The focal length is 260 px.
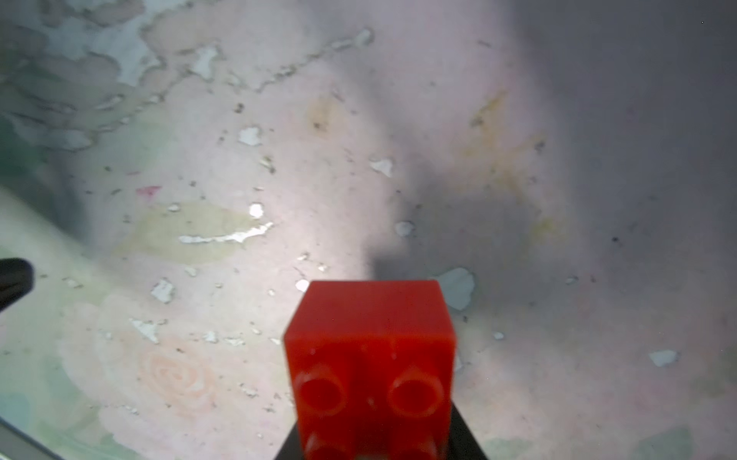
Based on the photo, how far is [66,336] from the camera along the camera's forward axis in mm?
126

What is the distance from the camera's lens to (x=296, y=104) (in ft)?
0.293

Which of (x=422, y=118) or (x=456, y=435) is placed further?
(x=422, y=118)

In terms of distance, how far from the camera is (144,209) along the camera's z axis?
0.104 meters

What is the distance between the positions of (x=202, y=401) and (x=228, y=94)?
0.140 m

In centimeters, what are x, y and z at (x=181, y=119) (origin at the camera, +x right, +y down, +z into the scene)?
(-6.7, -3.9, 9.3)

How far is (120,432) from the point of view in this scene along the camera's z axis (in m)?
0.146

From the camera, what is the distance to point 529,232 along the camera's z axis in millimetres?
100

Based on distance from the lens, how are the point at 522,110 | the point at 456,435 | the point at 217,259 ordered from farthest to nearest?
the point at 217,259, the point at 522,110, the point at 456,435

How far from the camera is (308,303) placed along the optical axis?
6.5 centimetres

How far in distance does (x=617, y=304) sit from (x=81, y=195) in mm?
223

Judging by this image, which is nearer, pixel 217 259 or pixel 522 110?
pixel 522 110

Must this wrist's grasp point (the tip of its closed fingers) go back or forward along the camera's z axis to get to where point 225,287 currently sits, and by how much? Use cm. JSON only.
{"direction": "forward", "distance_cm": 1.8}

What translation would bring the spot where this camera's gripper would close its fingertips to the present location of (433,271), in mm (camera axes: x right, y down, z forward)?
(25, -36, 12)

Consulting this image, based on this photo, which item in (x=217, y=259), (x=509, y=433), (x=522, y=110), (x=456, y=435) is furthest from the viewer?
(x=509, y=433)

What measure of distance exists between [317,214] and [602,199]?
106mm

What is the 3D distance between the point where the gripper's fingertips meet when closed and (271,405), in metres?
0.072

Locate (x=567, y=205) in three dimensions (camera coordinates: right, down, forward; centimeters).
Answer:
(7.4, -1.0, 9.6)

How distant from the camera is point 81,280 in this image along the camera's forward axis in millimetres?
116

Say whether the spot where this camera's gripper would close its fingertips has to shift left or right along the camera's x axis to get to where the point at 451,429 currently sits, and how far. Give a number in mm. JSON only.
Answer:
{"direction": "right", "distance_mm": 21}

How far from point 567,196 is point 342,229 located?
84 millimetres

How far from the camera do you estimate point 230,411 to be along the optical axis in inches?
5.37

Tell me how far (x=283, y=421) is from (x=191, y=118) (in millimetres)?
140

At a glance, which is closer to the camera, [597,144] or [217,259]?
[597,144]

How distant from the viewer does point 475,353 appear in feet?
0.388

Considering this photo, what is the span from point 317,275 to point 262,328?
0.038m

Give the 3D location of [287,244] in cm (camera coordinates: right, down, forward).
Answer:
(-3.4, 0.4, 10.6)
